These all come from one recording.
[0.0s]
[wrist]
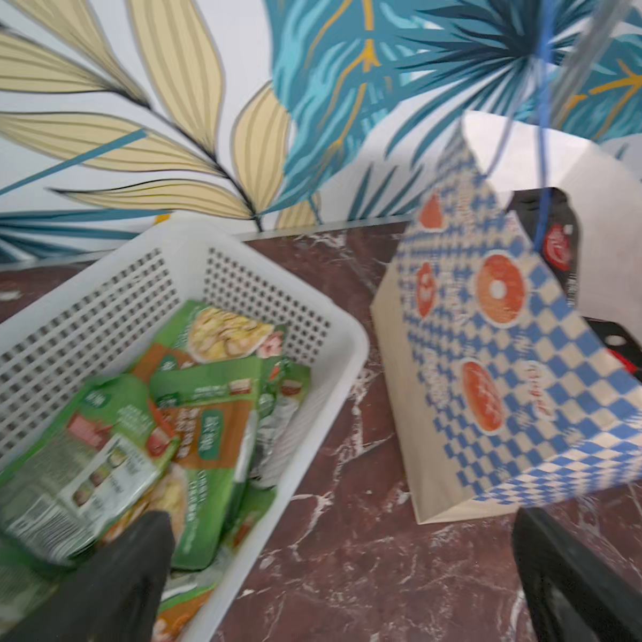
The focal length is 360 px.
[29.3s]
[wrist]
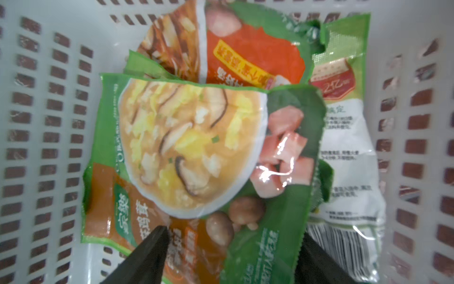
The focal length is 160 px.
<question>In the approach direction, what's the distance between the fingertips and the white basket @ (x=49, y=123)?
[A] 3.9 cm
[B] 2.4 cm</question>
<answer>A</answer>
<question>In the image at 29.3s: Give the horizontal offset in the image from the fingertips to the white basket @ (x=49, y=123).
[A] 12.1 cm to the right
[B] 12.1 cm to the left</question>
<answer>B</answer>
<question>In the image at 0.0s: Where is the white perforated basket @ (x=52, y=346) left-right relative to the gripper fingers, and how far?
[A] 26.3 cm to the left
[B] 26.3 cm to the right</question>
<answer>A</answer>
